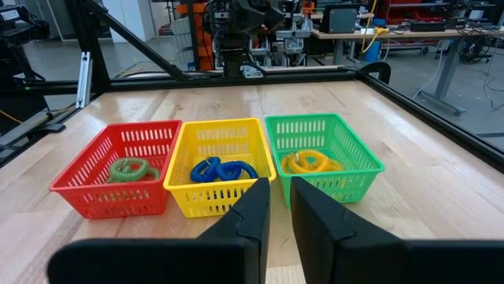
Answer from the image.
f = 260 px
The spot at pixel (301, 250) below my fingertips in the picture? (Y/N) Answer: Y.
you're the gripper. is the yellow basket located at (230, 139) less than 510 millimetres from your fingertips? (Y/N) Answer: Y.
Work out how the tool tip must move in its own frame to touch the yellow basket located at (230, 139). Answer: Left 47 millimetres, down 71 millimetres and forward 262 millimetres.
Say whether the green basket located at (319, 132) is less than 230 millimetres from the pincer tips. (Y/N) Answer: N.
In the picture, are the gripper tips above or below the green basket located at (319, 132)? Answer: Below.
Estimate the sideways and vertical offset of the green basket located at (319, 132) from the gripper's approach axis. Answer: Right 87 millimetres and down 65 millimetres.
